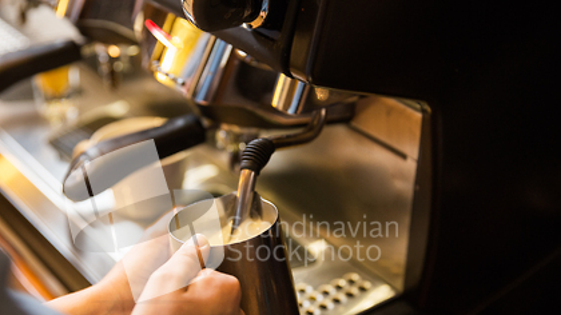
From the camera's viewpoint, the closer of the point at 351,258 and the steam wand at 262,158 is the steam wand at 262,158.
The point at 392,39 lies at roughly 70.5 cm from the camera.
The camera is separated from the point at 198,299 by 71.8 cm.
